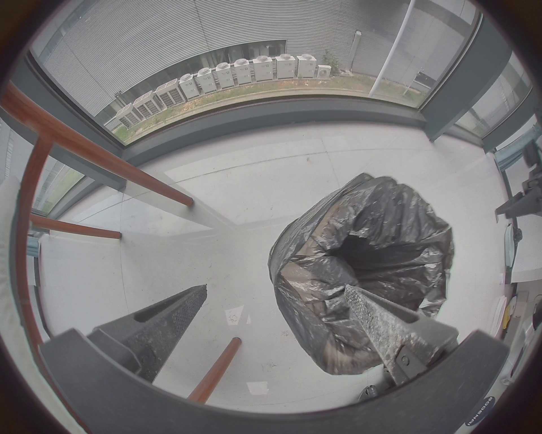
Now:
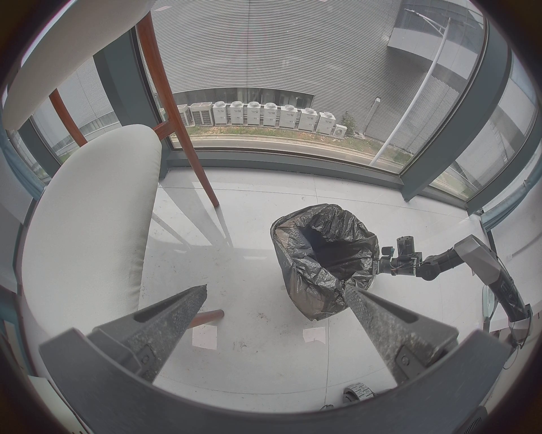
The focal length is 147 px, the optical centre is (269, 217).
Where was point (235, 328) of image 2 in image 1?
[258, 351]
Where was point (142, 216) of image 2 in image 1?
moved
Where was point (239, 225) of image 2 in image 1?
[227, 224]
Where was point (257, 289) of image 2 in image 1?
[274, 305]
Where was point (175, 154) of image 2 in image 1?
[129, 151]
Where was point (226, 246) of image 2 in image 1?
[218, 258]
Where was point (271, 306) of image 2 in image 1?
hidden
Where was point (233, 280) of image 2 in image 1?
[240, 301]
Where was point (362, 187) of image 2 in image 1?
[381, 129]
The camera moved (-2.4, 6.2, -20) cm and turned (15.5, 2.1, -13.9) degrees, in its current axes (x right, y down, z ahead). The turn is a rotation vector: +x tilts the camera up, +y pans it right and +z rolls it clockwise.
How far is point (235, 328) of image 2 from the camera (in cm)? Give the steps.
Match in image 1: (258, 351)
Lens distortion: too large to triangulate
Depth ≈ 40.9 cm
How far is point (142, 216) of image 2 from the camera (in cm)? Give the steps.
Match in image 1: it moved, so can't triangulate
Depth ≈ 12.1 cm
